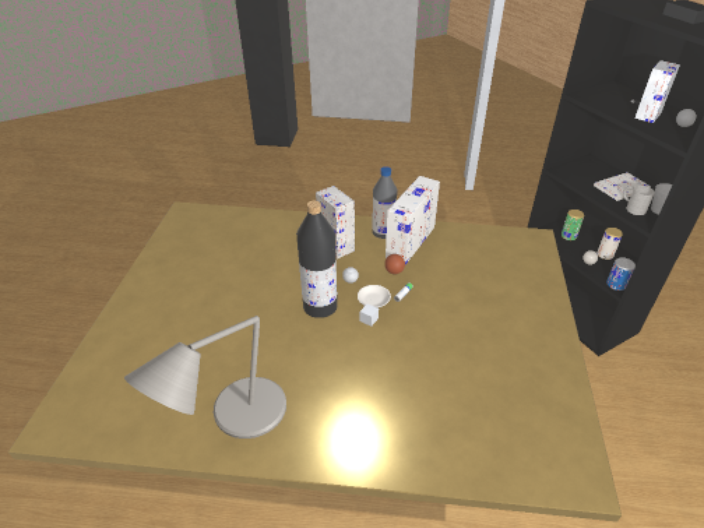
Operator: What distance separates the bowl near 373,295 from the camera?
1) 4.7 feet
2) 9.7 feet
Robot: 1) 4.7 feet
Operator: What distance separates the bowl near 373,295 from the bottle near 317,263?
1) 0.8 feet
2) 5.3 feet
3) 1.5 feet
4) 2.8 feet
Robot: 1) 0.8 feet
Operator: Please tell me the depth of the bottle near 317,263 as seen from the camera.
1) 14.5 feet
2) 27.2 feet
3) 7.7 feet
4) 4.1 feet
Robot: 4) 4.1 feet
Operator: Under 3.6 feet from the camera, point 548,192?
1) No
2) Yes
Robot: 1) No
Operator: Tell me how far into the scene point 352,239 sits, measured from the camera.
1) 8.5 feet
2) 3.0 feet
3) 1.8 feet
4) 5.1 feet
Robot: 4) 5.1 feet
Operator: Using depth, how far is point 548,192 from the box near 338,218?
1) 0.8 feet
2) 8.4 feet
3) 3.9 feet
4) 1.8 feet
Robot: 3) 3.9 feet
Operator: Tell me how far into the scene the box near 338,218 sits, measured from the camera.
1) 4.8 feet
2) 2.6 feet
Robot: 1) 4.8 feet
